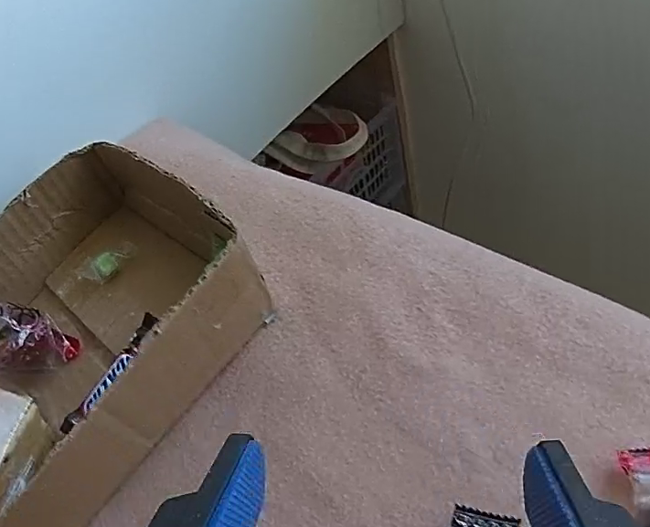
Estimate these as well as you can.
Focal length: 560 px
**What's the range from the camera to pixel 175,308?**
23.3 cm

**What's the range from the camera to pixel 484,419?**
23.8 cm

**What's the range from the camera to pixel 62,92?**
38.3 cm

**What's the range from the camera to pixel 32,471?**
25.0 cm

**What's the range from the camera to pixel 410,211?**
98.2 cm

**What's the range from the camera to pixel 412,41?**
69.2 cm

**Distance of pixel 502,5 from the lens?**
56.0 cm

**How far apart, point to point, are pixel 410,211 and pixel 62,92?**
69.4 cm

